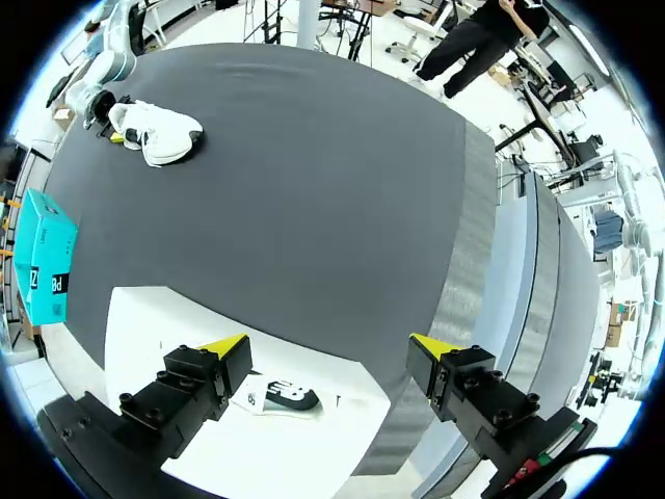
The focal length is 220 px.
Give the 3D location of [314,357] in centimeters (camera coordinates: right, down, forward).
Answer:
(-2.5, 15.2, 30.2)

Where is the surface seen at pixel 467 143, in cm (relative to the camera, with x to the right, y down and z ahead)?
(35.5, -28.9, 43.7)

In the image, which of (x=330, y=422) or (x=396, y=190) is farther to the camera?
(x=396, y=190)

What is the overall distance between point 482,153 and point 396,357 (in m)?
0.55

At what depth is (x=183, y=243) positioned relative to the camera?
1.061 feet

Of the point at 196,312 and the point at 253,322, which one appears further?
the point at 253,322

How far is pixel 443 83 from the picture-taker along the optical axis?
130.6 cm

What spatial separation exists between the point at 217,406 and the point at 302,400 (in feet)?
0.86

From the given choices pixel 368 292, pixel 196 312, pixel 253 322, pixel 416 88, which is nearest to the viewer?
pixel 196 312

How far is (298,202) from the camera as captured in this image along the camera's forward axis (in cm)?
35.9

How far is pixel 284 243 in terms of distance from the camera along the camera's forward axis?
34.9 centimetres

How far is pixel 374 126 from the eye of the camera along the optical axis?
39.7 cm

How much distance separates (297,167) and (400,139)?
228 mm

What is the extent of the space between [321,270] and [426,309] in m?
0.21

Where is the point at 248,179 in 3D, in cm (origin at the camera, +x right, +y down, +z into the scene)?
(-14.4, -13.2, 35.1)

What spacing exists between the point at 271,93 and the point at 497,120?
2602 millimetres

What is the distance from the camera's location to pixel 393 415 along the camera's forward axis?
0.35m

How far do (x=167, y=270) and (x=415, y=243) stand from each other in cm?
45.5

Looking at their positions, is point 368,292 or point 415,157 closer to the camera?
point 368,292

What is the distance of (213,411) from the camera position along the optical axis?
0.199 ft

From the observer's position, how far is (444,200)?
0.40 meters

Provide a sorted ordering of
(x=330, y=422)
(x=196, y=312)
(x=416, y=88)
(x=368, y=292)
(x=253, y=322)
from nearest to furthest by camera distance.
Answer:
(x=330, y=422) → (x=196, y=312) → (x=253, y=322) → (x=368, y=292) → (x=416, y=88)

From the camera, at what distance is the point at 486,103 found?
5.208 ft
